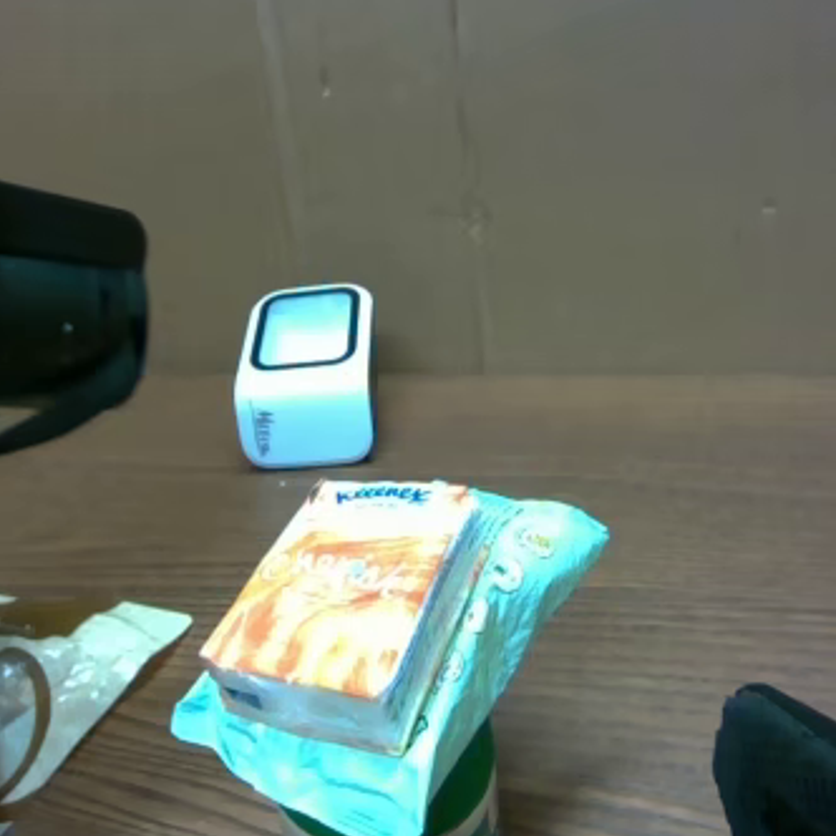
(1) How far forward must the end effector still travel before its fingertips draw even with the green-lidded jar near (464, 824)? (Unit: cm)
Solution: approx. 8.3 centimeters
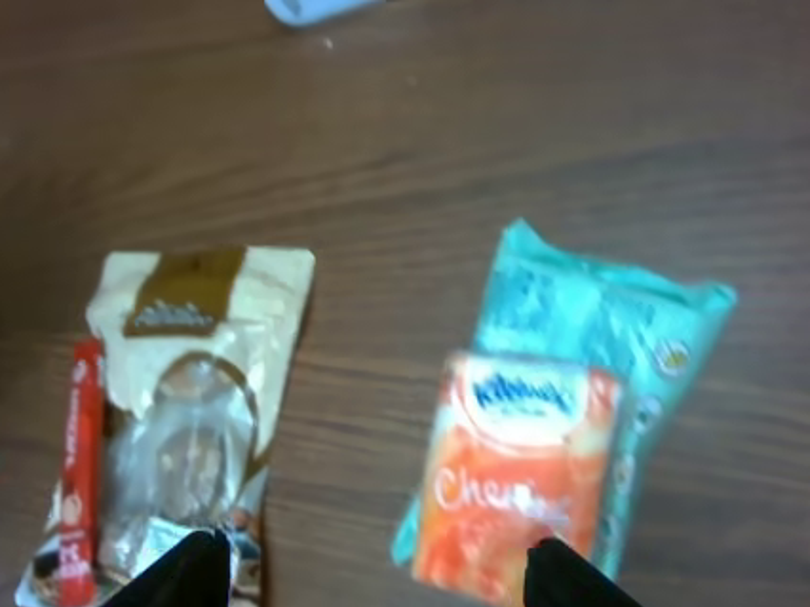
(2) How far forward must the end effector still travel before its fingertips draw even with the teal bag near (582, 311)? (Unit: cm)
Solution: approx. 11.5 centimeters
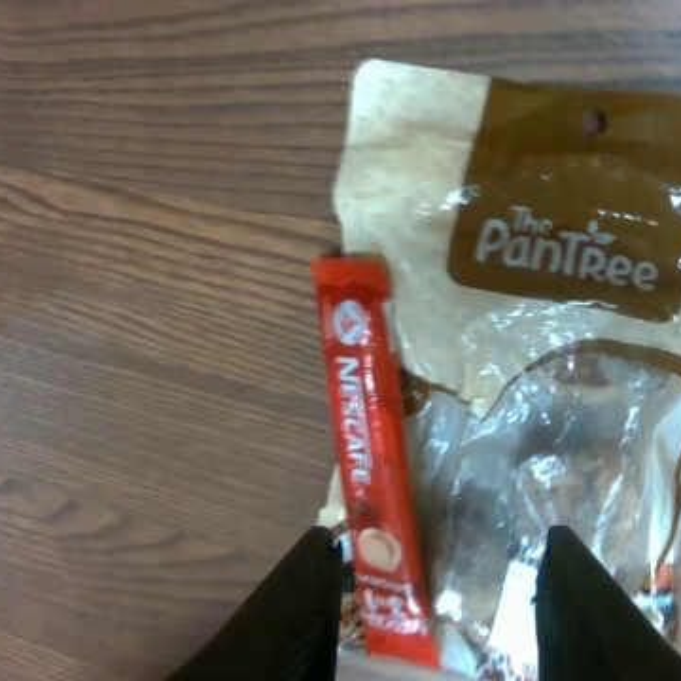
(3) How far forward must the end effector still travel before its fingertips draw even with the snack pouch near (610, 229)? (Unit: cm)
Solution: approx. 10.6 centimeters
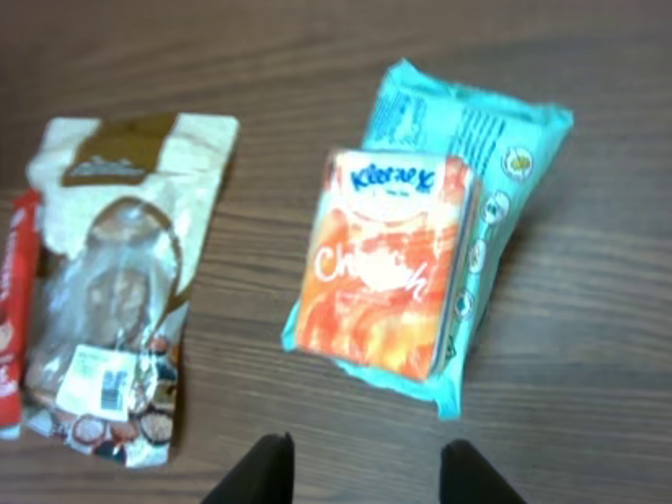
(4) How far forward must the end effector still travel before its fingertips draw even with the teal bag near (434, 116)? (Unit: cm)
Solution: approx. 14.0 centimeters
